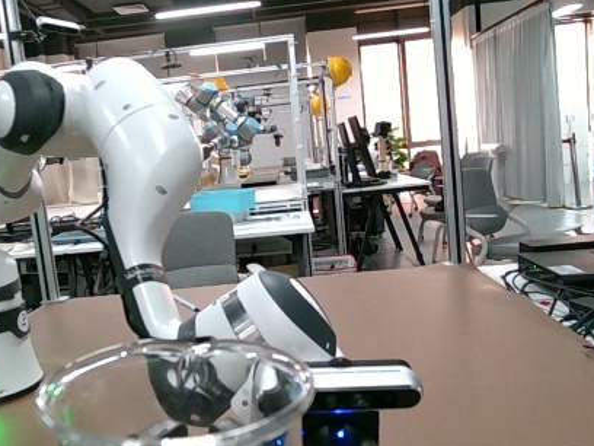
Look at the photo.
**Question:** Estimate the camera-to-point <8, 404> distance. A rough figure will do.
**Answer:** roughly 89 cm

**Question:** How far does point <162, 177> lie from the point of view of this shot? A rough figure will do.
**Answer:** roughly 62 cm

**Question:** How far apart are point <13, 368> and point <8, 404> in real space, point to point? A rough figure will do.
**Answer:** roughly 6 cm

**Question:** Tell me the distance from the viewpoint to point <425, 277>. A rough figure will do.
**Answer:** roughly 148 cm

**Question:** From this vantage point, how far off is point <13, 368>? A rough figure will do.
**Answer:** roughly 91 cm

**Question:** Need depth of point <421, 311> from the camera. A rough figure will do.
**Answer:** roughly 121 cm

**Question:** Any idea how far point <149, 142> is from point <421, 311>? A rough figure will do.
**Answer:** roughly 78 cm

